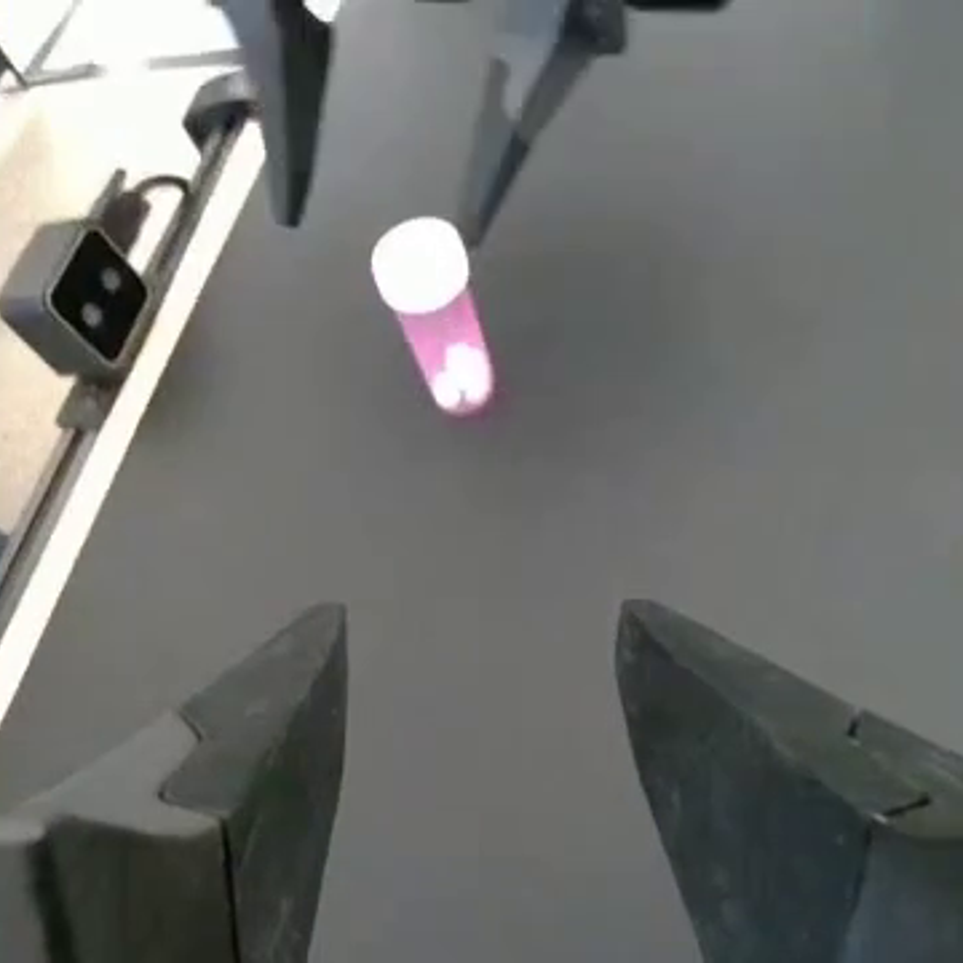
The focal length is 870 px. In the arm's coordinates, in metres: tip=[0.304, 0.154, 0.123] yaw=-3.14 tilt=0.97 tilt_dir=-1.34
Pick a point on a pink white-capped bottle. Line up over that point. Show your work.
Pink white-capped bottle: pixel (421, 263)
Spot straight below the gripper: (607, 839)
Offset right in the image ≈ -0.026 m
Offset up in the image ≈ 0.145 m
Image right, in the arm's axes = (cos(yaw), sin(yaw)) = (cos(-3.14), sin(-3.14)) = (-1.000, -0.002)
Image up, in the arm's axes = (-sin(yaw), cos(yaw)) = (0.002, -1.000)
Move = offset right × image right + offset up × image up = -0.026 × (-1.000, -0.002) + 0.145 × (0.002, -1.000) = (0.026, -0.145) m
New position = tip + move = (0.304, 0.154) + (0.026, -0.145) = (0.330, 0.009) m
Distance to move = √(0.026² + (-0.145)²) = 0.147 m
Lined up already (within 0.02 m)? 0.147 ≥ 0.02, so no
